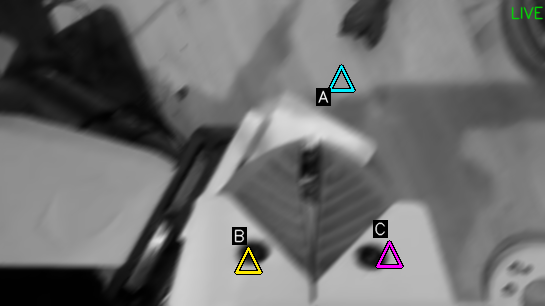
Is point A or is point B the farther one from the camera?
Point A
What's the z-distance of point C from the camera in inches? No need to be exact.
Roughly 4 inches
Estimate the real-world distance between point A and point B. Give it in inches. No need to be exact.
Roughly 11 inches
